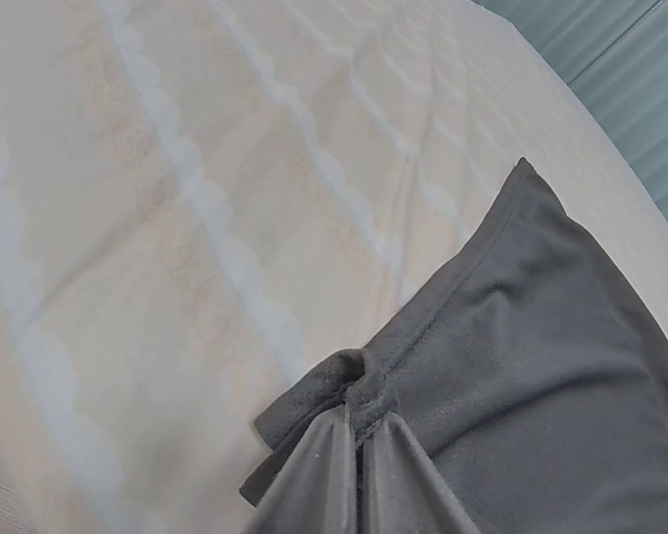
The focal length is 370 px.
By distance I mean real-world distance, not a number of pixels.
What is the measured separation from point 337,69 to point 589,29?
1503 mm

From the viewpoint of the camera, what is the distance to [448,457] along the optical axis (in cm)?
13.9

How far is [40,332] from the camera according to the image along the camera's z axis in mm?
100

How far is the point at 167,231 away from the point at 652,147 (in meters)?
1.685

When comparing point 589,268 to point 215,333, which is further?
point 589,268

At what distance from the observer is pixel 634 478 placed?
0.618ft

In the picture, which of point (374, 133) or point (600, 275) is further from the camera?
point (600, 275)

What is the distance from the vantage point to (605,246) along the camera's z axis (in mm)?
385

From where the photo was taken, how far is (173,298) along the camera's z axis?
12.5cm

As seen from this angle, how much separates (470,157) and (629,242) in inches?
15.86

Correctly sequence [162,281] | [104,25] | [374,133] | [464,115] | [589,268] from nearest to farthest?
1. [162,281]
2. [104,25]
3. [374,133]
4. [589,268]
5. [464,115]

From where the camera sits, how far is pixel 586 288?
0.861 ft

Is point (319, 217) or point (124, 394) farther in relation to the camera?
point (319, 217)

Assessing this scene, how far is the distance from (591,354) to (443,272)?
0.130 m

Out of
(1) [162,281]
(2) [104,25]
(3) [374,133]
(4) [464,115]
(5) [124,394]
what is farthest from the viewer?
(4) [464,115]

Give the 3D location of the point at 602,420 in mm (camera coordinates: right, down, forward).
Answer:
(174, 106, 201)

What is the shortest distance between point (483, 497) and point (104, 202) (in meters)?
0.191

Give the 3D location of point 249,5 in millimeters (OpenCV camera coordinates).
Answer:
(-65, -191, 230)

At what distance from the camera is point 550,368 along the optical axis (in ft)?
0.619

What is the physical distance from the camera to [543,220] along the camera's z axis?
0.273 metres

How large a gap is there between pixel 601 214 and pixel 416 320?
449mm

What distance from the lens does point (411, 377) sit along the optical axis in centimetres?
14.6

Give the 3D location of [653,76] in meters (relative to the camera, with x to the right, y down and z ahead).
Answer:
(1.211, -0.698, 0.989)
